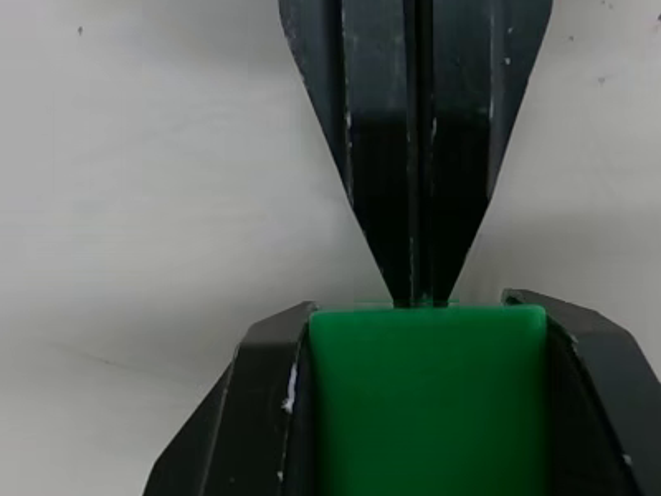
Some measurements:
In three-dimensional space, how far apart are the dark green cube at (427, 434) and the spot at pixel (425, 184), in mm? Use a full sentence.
The real-world distance between the dark green cube at (427, 434) and the spot at pixel (425, 184) is approximately 32 millimeters.
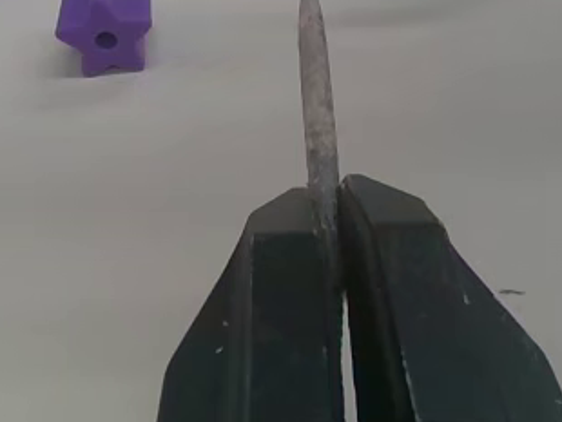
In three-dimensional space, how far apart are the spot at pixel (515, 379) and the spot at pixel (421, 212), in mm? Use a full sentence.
The real-world distance between the spot at pixel (515, 379) and the spot at pixel (421, 212) is approximately 23 millimeters.
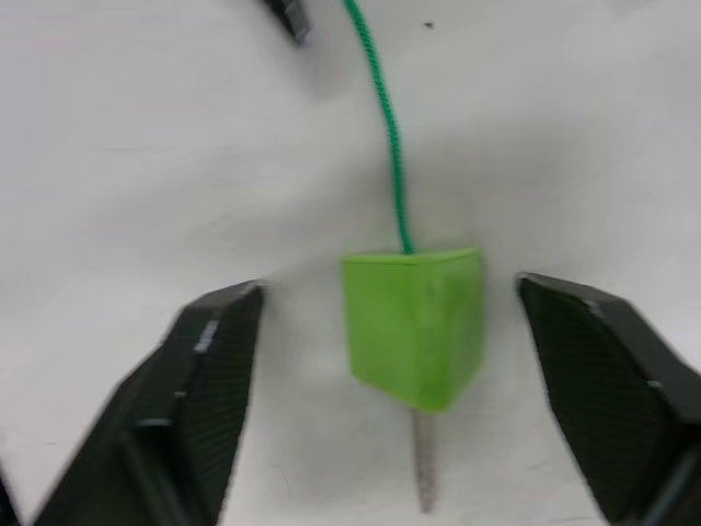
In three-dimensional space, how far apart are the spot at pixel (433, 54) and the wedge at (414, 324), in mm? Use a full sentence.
The real-world distance between the spot at pixel (433, 54) and the wedge at (414, 324) is approximately 60 millimeters.
